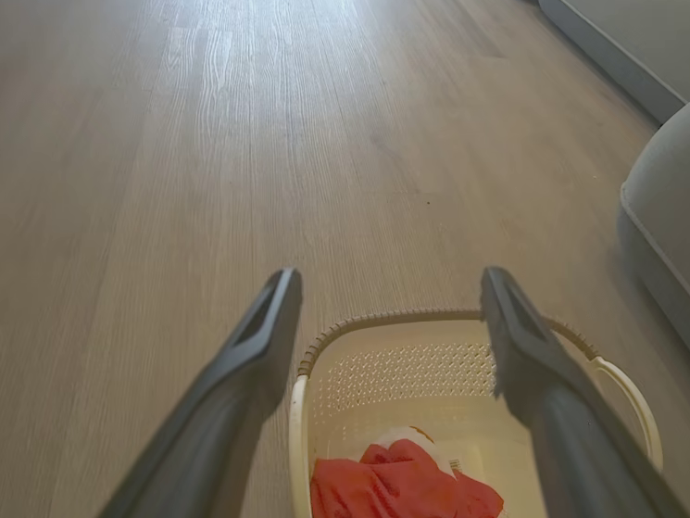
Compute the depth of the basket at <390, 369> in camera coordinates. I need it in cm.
About 48.5 cm from the camera.
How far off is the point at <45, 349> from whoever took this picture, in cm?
Somewhere near 56.2 cm.
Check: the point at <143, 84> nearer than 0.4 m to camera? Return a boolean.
False
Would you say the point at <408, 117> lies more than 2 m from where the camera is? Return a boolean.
False
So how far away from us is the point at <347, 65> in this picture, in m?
I'd say 1.105 m.
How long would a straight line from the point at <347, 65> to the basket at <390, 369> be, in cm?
That's roughly 86.1 cm.
